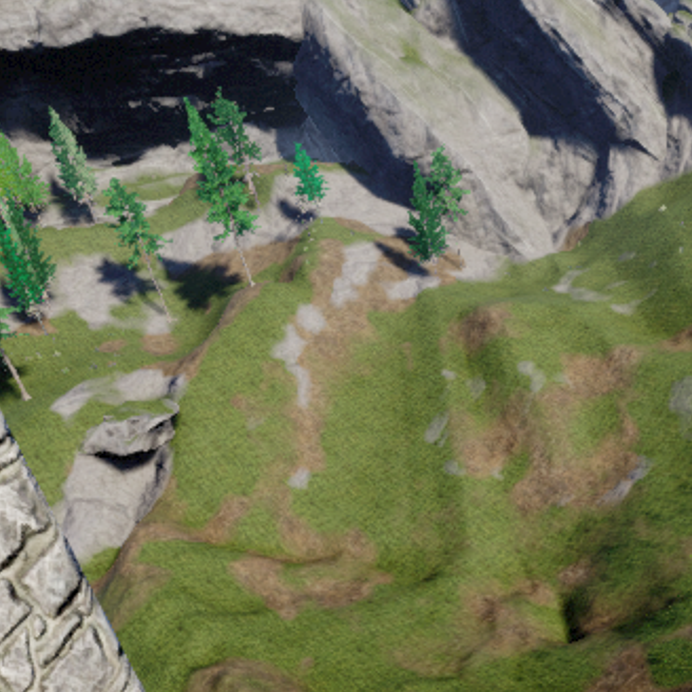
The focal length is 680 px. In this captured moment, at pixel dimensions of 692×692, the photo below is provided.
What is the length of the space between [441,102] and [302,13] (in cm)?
2031

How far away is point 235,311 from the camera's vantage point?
65447mm

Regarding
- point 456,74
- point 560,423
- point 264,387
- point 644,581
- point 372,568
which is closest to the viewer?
point 644,581

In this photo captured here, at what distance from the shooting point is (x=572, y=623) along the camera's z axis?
121 ft

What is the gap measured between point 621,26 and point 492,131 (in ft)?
56.9

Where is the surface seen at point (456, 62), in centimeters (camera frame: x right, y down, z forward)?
(1349, -3223, 8447)

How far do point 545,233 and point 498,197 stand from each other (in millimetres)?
7056

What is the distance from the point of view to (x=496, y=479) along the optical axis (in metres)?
48.3

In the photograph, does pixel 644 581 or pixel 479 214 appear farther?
pixel 479 214

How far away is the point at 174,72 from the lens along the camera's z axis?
273 feet

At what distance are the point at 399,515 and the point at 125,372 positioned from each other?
28.9 metres

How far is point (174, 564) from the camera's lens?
42.6m

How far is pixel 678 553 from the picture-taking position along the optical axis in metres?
35.6

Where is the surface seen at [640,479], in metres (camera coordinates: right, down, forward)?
(20.10, 9.13, 43.32)

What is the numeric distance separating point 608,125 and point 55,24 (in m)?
57.9

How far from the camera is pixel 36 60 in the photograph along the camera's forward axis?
77877 mm

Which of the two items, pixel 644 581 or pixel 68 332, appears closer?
pixel 644 581

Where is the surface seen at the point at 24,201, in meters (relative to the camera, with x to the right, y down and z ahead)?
(-33.76, -14.47, 79.66)

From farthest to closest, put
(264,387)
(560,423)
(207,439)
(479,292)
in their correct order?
(479,292)
(264,387)
(207,439)
(560,423)

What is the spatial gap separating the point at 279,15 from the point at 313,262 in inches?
1299

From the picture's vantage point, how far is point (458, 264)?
240ft

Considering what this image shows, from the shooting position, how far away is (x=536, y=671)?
106 ft
